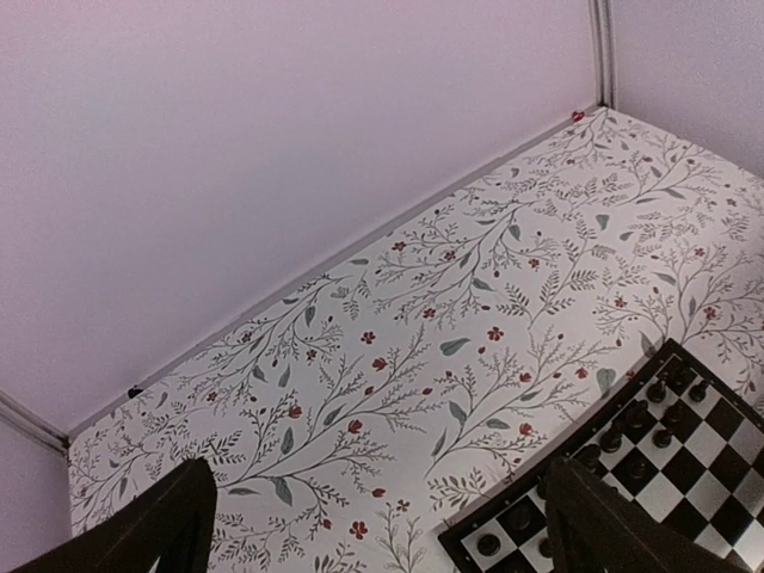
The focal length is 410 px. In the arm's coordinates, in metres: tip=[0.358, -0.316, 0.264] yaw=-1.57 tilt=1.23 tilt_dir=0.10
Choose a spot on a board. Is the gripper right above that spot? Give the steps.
Board: pixel (698, 484)
Going straight down, the gripper lands at: (467, 557)
Error right in the picture ≈ 0.196 m
Error up in the picture ≈ 0.014 m
Picture right, in the arm's axes = (cos(yaw), sin(yaw)) = (cos(-1.57), sin(-1.57)) = (0.001, -1.000)
Picture up, in the arm's axes = (-sin(yaw), cos(yaw)) = (1.000, 0.001)
Move = error right * picture right + error up * picture up = 0.196 * (0.001, -1.000) + 0.014 * (1.000, 0.001) = (0.014, -0.196) m
Goal = tip + move = (0.358, -0.316) + (0.014, -0.196) = (0.372, -0.512) m
Length of the move = sqrt(0.014^2 + (-0.196)^2) = 0.196 m
Lined up (within 0.02 m)? 0.196 >= 0.02, so no
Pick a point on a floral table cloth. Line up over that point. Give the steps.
Floral table cloth: pixel (364, 411)
Going straight down, the gripper lands at: (467, 557)
Error right in the picture ≈ -0.091 m
Error up in the picture ≈ 0.154 m
Picture right, in the arm's axes = (cos(yaw), sin(yaw)) = (cos(-1.57), sin(-1.57)) = (0.001, -1.000)
Picture up, in the arm's axes = (-sin(yaw), cos(yaw)) = (1.000, 0.001)
Move = error right * picture right + error up * picture up = -0.091 * (0.001, -1.000) + 0.154 * (1.000, 0.001) = (0.154, 0.091) m
Goal = tip + move = (0.358, -0.316) + (0.154, 0.091) = (0.512, -0.225) m
Length of the move = sqrt(0.154^2 + 0.091^2) = 0.179 m
Lined up to begin with (within 0.02 m)? 0.179 >= 0.02, so no
